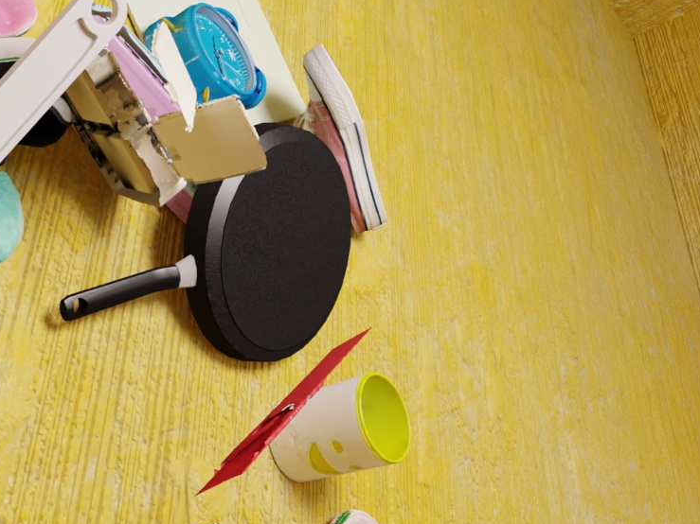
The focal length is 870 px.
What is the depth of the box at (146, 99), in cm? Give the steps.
Edges: (158, 30), (153, 205)
True size across the line of sight ≈ 15.7 cm
Apparent size = √((158 - 153)² + (205 - 30)²) = 175 px
Depth = focal length × true size / apparent size = 870 × 15.7 / 175 = 78.1 cm
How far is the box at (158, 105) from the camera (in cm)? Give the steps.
Edges: (123, 25), (263, 169)
True size across the line of sight ≈ 15.3 cm
Apparent size = √((263 - 123)² + (169 - 25)²) = 201 px
Depth = focal length × true size / apparent size = 870 × 15.3 / 201 = 66.2 cm
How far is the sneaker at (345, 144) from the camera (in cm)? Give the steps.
Edges: (303, 57), (384, 222)
True size across the line of sight ≈ 21.0 cm
Apparent size = √((384 - 303)² + (222 - 57)²) = 184 px
Depth = focal length × true size / apparent size = 870 × 21.0 / 184 = 99.3 cm
